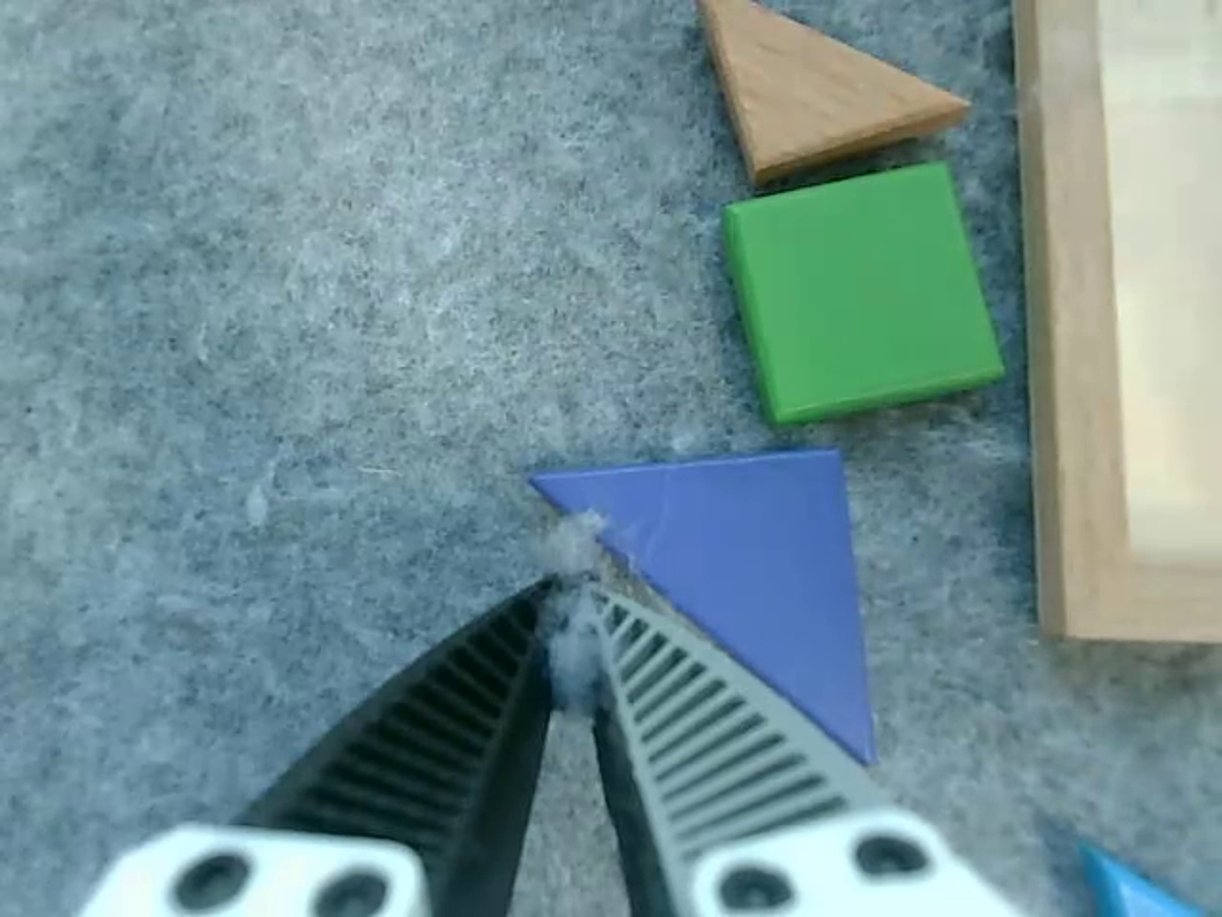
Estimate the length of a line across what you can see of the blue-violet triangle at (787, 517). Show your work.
Physical size ≈ 3.2 cm
Opposite edges: (699, 623), (839, 456)
Size in pixels = √((839 − 699)² + (623 − 456)²) = 218 px
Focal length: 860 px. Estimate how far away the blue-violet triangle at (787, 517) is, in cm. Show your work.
Distance from the camera = focal length × physical size ÷ size in pixels = 860 × 3.2 ÷ 218 = 12.6 cm
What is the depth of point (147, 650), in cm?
14.2
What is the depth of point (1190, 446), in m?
0.13
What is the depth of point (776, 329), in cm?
12.9
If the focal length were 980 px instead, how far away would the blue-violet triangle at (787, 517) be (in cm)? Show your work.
Distance from the camera = focal length × physical size ÷ size in pixels = 980 × 3.2 ÷ 218 = 14.4 cm
